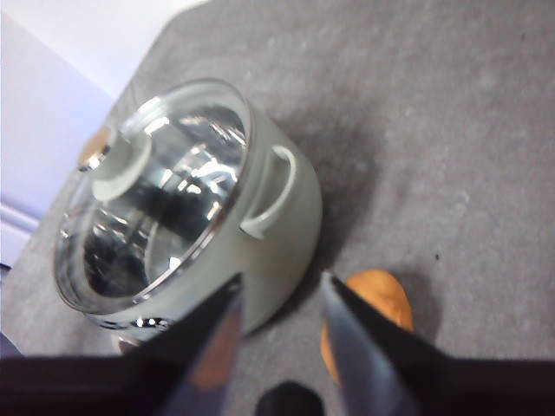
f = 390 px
Q: Is the pot near (195, 195) more than 71 cm distant from the gripper fingertips along a straight line?
A: no
Q: Does the lid appear to the left of the jaws?
A: yes
